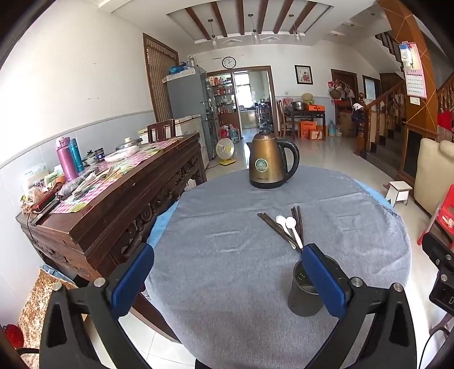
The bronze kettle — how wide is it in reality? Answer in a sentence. I'd put it at 22.5 centimeters.
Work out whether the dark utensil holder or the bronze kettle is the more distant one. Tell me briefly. Looks like the bronze kettle.
